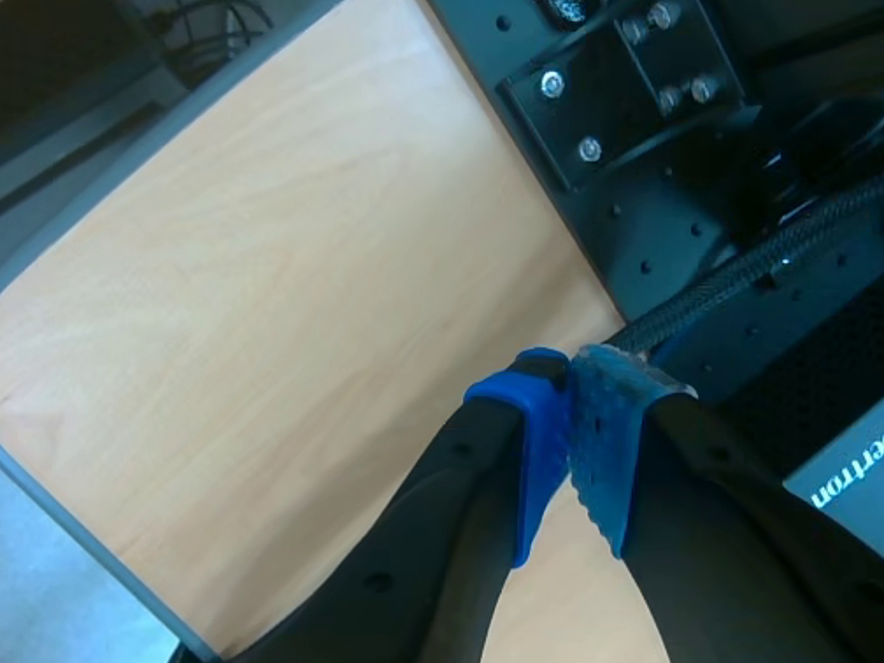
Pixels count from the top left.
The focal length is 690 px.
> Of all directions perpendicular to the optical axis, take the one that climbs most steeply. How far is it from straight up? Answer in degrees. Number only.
75
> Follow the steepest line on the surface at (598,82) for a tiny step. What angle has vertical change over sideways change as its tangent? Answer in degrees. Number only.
7
